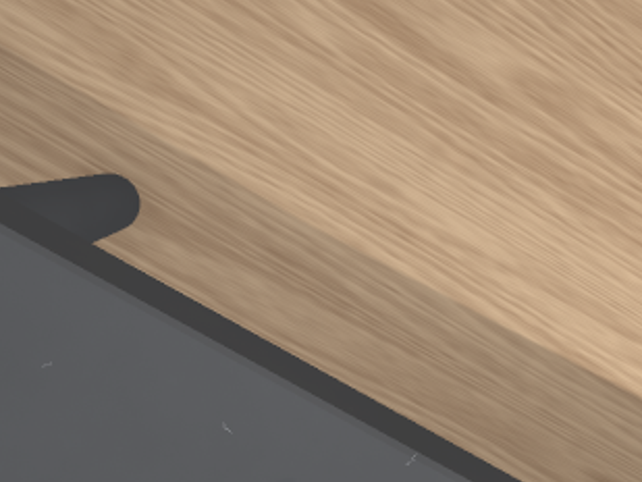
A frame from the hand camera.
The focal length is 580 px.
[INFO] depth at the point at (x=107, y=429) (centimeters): 19
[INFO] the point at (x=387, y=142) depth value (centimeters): 88
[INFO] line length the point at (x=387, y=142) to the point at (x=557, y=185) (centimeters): 28
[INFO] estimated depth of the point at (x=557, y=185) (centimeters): 89
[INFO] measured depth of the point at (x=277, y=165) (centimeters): 88
